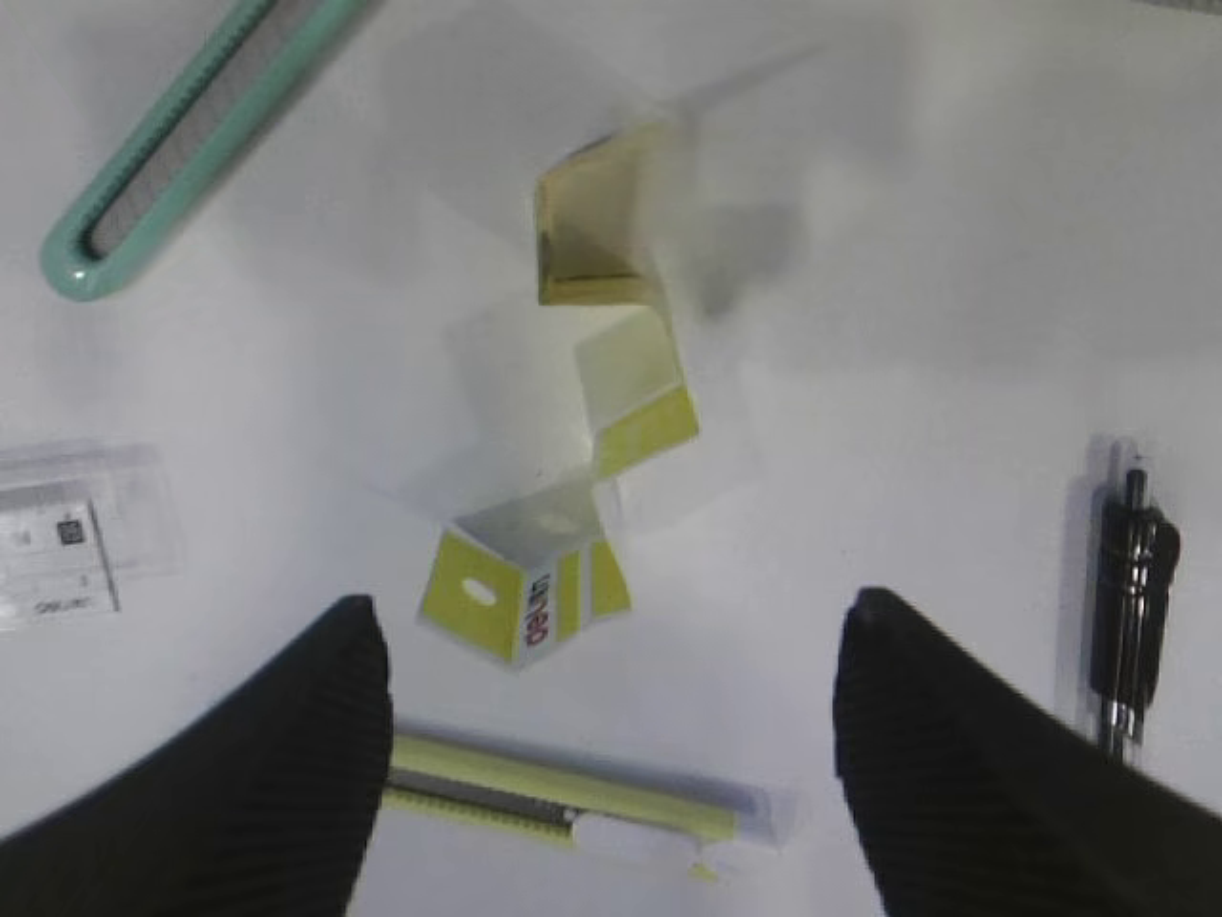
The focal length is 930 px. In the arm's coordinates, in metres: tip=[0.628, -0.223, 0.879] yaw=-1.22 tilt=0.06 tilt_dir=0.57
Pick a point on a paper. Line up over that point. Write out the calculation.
Paper: at (594, 402)
Where the gripper would land: (603, 458)
Offset right in the image ≈ -0.002 m
Offset up in the image ≈ 0.001 m
Image right, in the arm's axes = (cos(yaw), sin(yaw)) = (cos(-1.22), sin(-1.22)) = (0.344, -0.939)
Image up, in the arm's axes = (-sin(yaw), cos(yaw)) = (0.939, 0.344)
Move = offset right · image right + offset up · image up = -0.002 · (0.344, -0.939) + 0.001 · (0.939, 0.344) = (0.000, 0.002) m
Target = tip + move = (0.628, -0.223) + (0.000, 0.002) = (0.628, -0.221) m
Length of the move = √(0.000² + 0.002²) = 0.002 m
Lined up to begin with (within 0.02 m)? 0.002 < 0.02, so yes
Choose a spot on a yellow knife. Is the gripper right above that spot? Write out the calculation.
Yellow knife: at (575, 805)
Where the gripper would land: (603, 458)
Offset right in the image ≈ -0.007 m
Offset up in the image ≈ -0.089 m
Image right, in the arm's axes = (cos(yaw), sin(yaw)) = (cos(-1.22), sin(-1.22)) = (0.344, -0.939)
Image up, in the arm's axes = (-sin(yaw), cos(yaw)) = (0.939, 0.344)
Move = offset right · image right + offset up · image up = -0.007 · (0.344, -0.939) + (-0.089) · (0.939, 0.344) = (-0.086, -0.024) m
Target = tip + move = (0.628, -0.223) + (-0.086, -0.024) = (0.542, -0.247) m
Length of the move = √((-0.086)² + (-0.024)²) = 0.089 m
Lined up (within 0.02 m)? 0.089 ≥ 0.02, so no
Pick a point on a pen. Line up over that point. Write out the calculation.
Pen: at (1127, 595)
Where the gripper would land: (603, 458)
Offset right in the image ≈ 0.111 m
Offset up in the image ≈ -0.038 m
Image right, in the arm's axes = (cos(yaw), sin(yaw)) = (cos(-1.22), sin(-1.22)) = (0.344, -0.939)
Image up, in the arm's axes = (-sin(yaw), cos(yaw)) = (0.939, 0.344)
Move = offset right · image right + offset up · image up = 0.111 · (0.344, -0.939) + (-0.038) · (0.939, 0.344) = (0.003, -0.117) m
Target = tip + move = (0.628, -0.223) + (0.003, -0.117) = (0.631, -0.340) m
Length of the move = √(0.003² + (-0.117)²) = 0.117 m
Lined up to begin with (within 0.02 m)? 0.117 ≥ 0.02, so no
